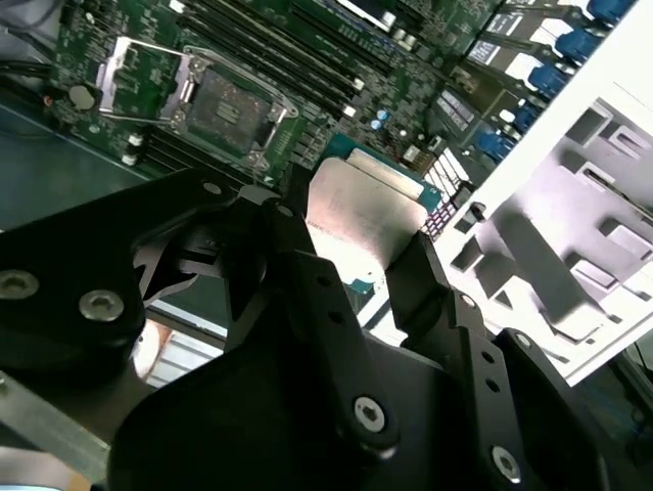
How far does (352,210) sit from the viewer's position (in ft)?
0.48

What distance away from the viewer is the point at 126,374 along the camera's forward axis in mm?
66

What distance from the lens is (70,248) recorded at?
7.1cm

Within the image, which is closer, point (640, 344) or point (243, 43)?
point (243, 43)

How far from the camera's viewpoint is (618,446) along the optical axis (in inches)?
3.45

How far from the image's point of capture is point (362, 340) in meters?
0.08

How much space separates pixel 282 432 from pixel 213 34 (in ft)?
1.07

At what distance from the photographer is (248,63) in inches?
12.73

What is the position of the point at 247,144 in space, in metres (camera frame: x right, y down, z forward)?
(-0.070, -0.089, 0.358)

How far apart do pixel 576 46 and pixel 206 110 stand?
0.27 metres

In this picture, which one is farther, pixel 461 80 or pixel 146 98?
pixel 146 98

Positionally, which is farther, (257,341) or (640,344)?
(640,344)

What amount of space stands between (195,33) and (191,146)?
93 millimetres

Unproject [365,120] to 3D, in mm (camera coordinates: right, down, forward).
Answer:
(33, -107, 344)

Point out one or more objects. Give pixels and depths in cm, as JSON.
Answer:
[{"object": "cpu", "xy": [363, 210], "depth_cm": 14.7}]

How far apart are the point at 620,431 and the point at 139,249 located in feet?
7.97

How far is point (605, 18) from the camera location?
0.20 m

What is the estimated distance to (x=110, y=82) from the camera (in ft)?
0.94
